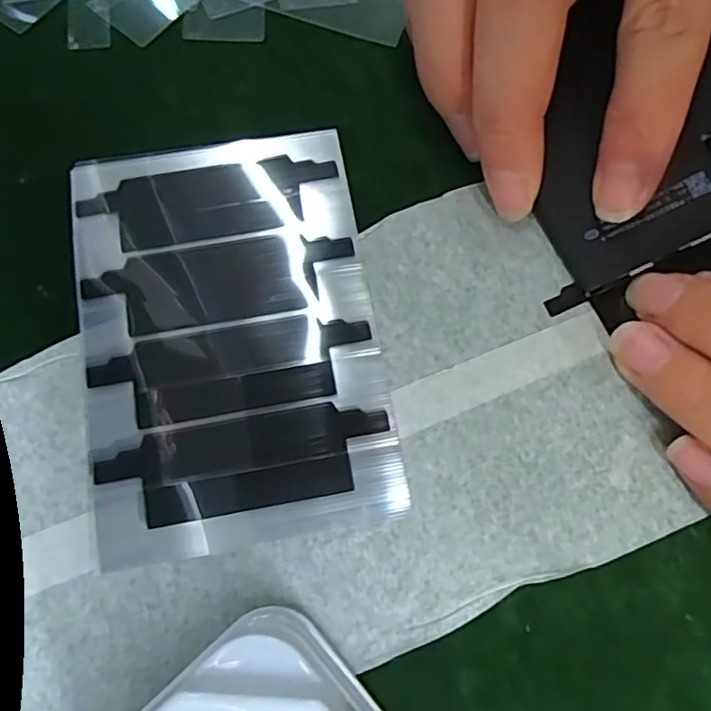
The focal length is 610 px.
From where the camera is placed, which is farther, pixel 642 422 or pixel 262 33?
pixel 262 33

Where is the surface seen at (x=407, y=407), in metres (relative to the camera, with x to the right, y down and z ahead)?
(0.012, 0.012, 0.136)

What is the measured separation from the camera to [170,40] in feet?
0.530

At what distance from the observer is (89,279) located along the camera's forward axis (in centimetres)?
14.2

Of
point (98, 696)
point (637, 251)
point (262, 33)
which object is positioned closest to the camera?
point (98, 696)

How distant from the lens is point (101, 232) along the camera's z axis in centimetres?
14.5

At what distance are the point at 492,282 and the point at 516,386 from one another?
26 mm

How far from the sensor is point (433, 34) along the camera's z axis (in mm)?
135

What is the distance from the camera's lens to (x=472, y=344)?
0.462 ft

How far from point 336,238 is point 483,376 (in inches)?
1.87

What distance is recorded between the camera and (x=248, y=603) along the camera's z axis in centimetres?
12.5

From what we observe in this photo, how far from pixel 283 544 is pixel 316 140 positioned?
97 millimetres

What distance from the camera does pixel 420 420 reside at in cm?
13.6

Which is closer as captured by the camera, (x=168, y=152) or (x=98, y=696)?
(x=98, y=696)

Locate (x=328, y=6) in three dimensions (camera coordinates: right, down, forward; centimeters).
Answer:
(-0.7, -9.5, 16.6)

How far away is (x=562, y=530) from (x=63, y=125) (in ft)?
0.507

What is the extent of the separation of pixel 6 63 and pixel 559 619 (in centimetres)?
18.9

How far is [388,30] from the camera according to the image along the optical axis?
0.164 m

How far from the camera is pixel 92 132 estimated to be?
0.155 meters

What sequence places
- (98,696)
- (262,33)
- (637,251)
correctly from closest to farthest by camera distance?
1. (98,696)
2. (637,251)
3. (262,33)

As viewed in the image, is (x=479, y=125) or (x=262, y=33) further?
(x=262, y=33)

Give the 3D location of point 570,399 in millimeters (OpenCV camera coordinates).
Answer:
(48, 10, 137)

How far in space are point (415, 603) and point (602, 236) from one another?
9.2 centimetres
